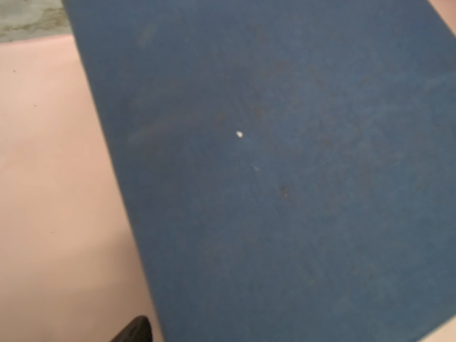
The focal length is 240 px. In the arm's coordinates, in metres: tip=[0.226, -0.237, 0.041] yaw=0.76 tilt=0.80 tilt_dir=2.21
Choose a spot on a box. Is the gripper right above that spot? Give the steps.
Box: pixel (302, 171)
Spot straight below the gripper: (249, 333)
Gap right in the image ≈ 0.012 m
Gap up in the image ≈ 0.047 m
Image right, in the arm's axes = (cos(yaw), sin(yaw)) = (cos(0.76), sin(0.76)) = (0.725, 0.689)
Image up, in the arm's axes = (-sin(yaw), cos(yaw)) = (-0.689, 0.725)
Move = gap right × image right + gap up × image up = 0.012 × (0.725, 0.689) + 0.047 × (-0.689, 0.725) = (-0.024, 0.042) m
Goal = tip + move = (0.226, -0.237) + (-0.024, 0.042) = (0.202, -0.195) m
Distance to move = √((-0.024)² + 0.042²) = 0.048 m
Lined up (within 0.02 m)? 0.048 ≥ 0.02, so no
